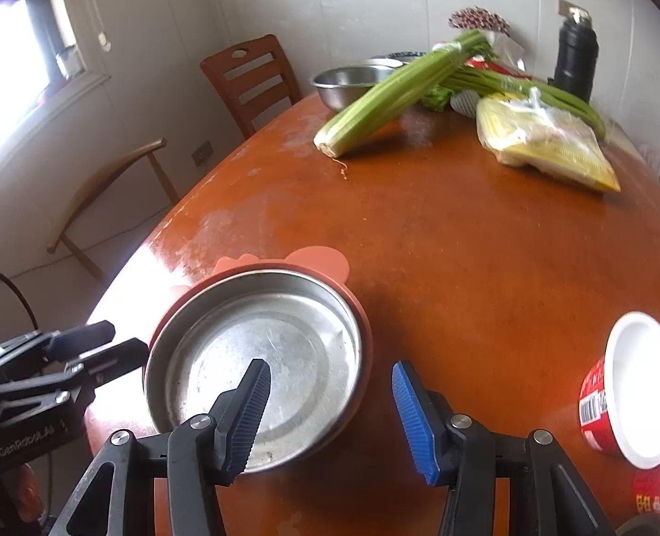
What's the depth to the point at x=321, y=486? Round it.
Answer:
Approximately 14 cm
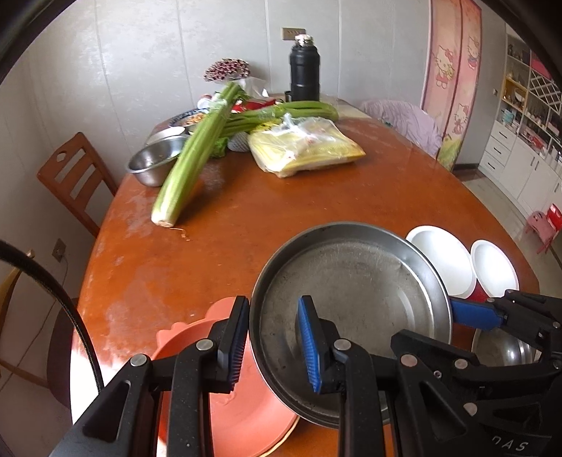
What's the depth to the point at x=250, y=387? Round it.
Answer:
Approximately 17 cm
